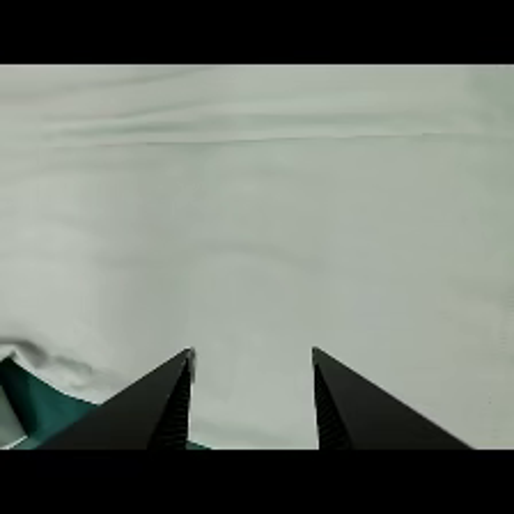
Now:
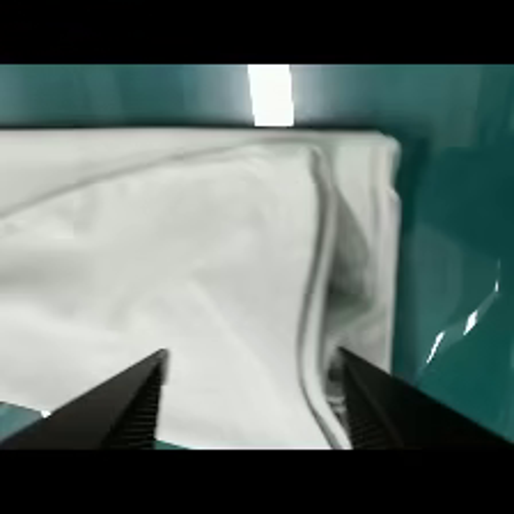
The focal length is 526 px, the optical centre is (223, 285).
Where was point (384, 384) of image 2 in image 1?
on the gripper
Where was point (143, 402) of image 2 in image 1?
on the gripper
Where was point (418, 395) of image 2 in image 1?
on the gripper
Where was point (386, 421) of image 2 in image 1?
on the gripper
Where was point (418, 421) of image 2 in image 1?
on the gripper
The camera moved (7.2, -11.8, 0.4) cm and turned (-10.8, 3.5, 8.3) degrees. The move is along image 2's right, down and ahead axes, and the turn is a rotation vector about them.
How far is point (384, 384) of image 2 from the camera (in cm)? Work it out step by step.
Match in image 1: it moves with the camera, so can't triangulate
Depth by eye ~ 14.2 cm
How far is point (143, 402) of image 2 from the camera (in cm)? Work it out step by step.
Match in image 1: it moves with the camera, so can't triangulate
Depth by eye ~ 14.1 cm
